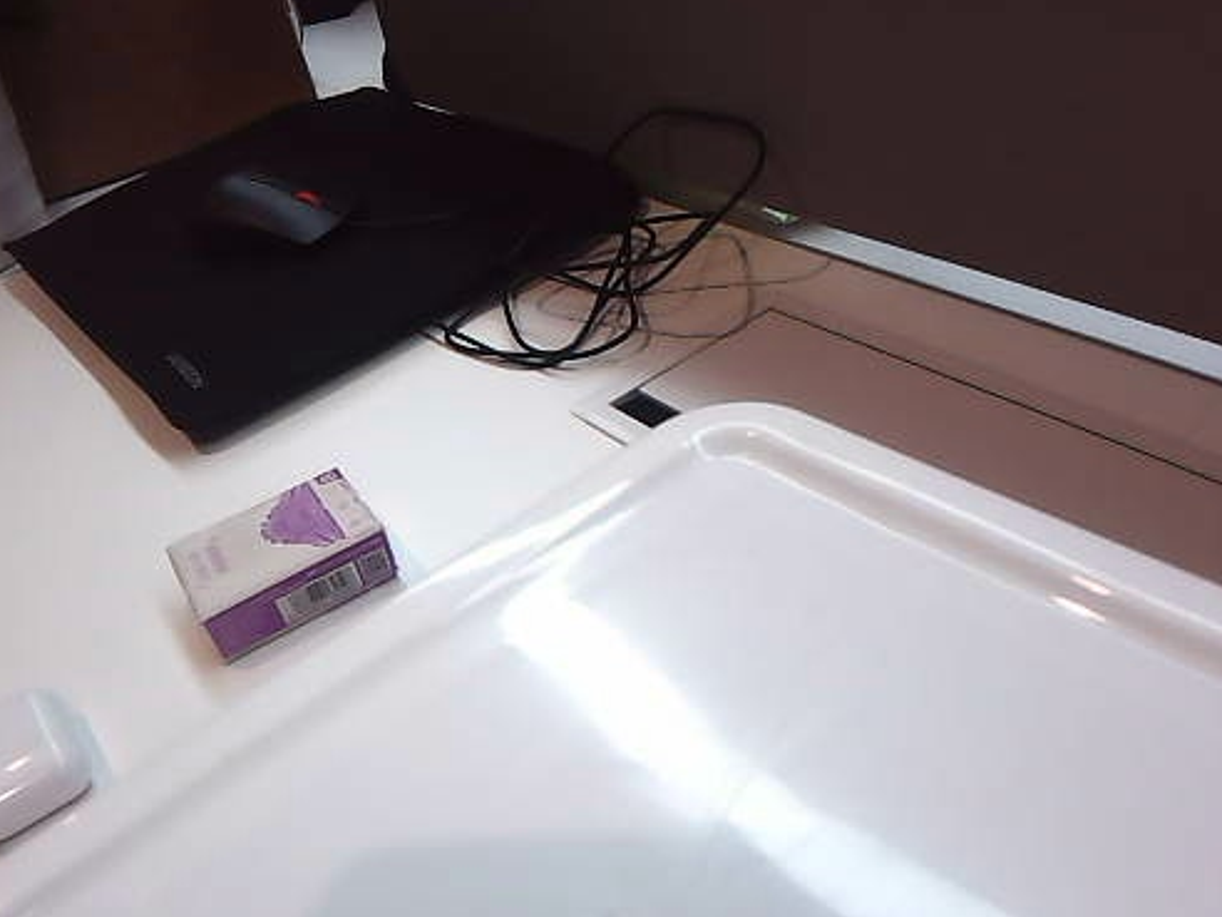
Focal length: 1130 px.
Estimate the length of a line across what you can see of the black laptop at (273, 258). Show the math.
Actual size ≈ 27.7 cm
Edges: (99, 352), (513, 131)
Size in the image = sqrt((513 - 99)^2 + (352 - 131)^2) = 469 px
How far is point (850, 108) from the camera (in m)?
0.451
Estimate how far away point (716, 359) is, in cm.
49.1
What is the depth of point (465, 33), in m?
0.671
